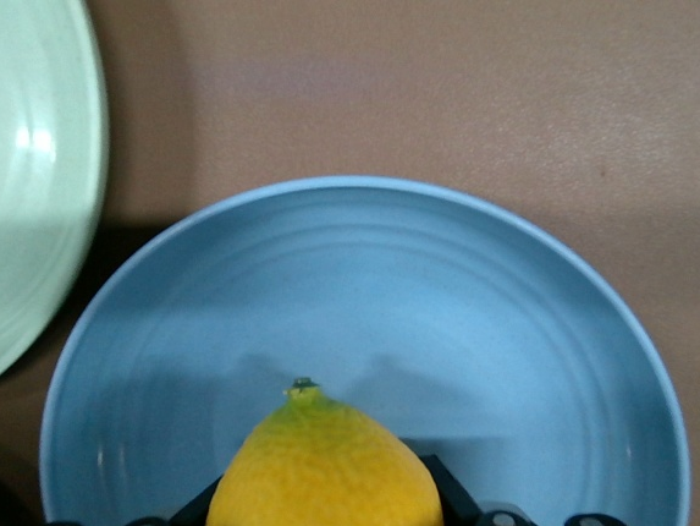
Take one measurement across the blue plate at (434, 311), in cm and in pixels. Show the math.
Physical size ≈ 17.2 cm
Edges: (64, 348), (668, 379)
Size in pixels = sqrt((668 - 64)^2 + (379 - 348)^2) = 605 px
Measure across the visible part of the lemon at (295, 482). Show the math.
Physical size ≈ 5.0 cm
Edges: (220, 482), (433, 482)
Size in pixels = 433 - 220 = 213 px
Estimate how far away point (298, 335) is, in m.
0.157
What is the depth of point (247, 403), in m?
0.163
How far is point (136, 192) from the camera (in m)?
0.157
